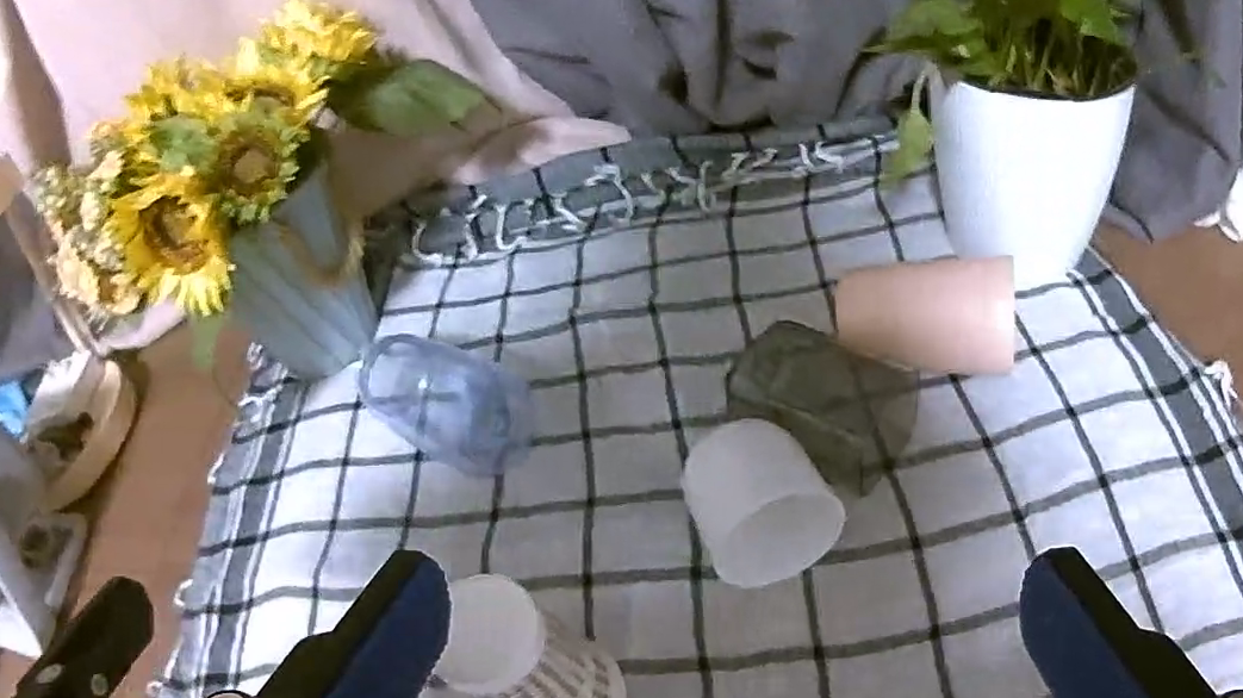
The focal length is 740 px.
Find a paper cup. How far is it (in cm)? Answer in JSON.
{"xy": [765, 511], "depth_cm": 32.1}
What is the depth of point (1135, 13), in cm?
42.8
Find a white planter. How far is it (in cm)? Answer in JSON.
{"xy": [1023, 167], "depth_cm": 40.8}
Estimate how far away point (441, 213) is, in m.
0.59
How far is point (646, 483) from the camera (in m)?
0.41
